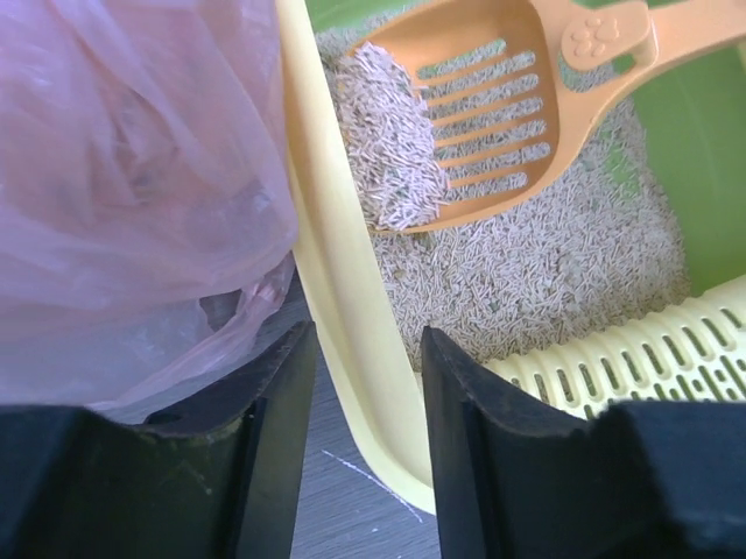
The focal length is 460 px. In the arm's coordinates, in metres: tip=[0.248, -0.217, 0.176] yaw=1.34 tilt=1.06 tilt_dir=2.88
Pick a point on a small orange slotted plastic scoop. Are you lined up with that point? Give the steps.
Small orange slotted plastic scoop: pixel (671, 34)
Spot straight below the gripper: (362, 339)
Error right in the image ≈ 0.103 m
Error up in the image ≈ 0.103 m
Image right, in the arm's axes = (cos(yaw), sin(yaw)) = (cos(1.34), sin(1.34)) = (0.229, 0.973)
Image up, in the arm's axes = (-sin(yaw), cos(yaw)) = (-0.973, 0.229)
Move = error right · image right + error up · image up = 0.103 · (0.229, 0.973) + 0.103 · (-0.973, 0.229) = (-0.077, 0.124) m
New position = tip + move = (0.248, -0.217) + (-0.077, 0.124) = (0.171, -0.093) m
Length of the move = √((-0.077)² + 0.124²) = 0.146 m
Lined up (within 0.02 m)? 0.146 ≥ 0.02, so no
